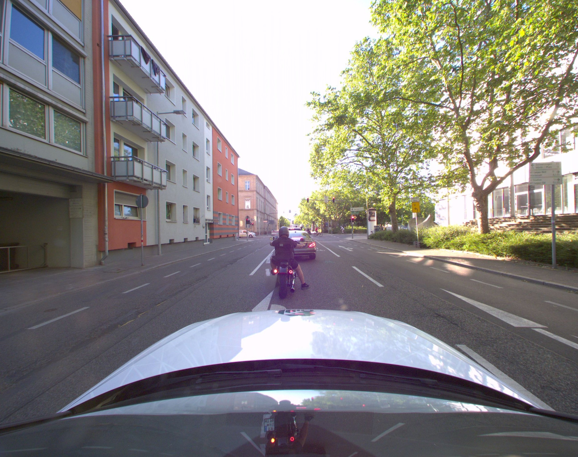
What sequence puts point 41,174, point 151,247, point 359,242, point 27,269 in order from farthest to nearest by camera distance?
point 359,242, point 151,247, point 27,269, point 41,174

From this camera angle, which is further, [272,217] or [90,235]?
[272,217]

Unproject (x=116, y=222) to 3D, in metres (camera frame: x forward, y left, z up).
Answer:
(10.26, 8.37, 0.22)

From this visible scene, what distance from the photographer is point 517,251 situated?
8621mm

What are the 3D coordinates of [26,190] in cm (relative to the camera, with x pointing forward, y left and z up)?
(745, 918, 126)

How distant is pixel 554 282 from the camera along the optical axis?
5662 millimetres

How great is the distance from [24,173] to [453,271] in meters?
14.6

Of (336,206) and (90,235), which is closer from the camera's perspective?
(90,235)

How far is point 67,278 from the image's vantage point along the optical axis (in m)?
7.28

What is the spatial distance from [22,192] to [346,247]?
1692cm

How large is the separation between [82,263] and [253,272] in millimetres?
7379

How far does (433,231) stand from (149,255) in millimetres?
17803

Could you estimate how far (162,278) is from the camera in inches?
285

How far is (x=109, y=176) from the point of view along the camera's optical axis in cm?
990

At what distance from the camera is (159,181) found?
1181 cm

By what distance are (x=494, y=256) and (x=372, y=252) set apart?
18.7 ft

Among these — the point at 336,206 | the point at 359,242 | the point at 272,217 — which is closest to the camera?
the point at 359,242

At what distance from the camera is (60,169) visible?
23.5 feet

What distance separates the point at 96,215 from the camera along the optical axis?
941cm

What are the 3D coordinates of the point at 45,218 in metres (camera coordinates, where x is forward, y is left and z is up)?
(9.07, 10.38, 0.36)

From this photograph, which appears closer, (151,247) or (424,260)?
(424,260)

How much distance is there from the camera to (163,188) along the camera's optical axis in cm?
1221

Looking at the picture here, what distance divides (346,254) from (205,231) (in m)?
13.7
